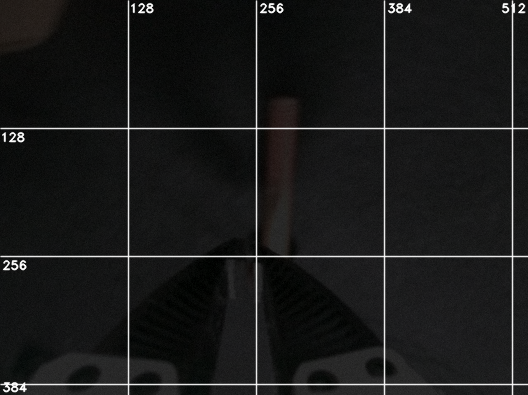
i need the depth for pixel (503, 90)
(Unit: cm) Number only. 12.7
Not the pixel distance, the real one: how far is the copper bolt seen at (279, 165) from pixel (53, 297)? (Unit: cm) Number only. 11.8
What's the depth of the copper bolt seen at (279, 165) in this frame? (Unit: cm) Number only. 13.9
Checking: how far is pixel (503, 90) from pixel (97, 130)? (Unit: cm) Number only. 14.0
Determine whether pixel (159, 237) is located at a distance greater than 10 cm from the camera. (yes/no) yes
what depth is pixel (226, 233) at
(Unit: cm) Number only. 15.2
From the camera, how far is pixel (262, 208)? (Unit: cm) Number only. 15.0
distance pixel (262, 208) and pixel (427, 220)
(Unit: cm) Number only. 6.5
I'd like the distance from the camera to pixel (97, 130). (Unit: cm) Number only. 13.3
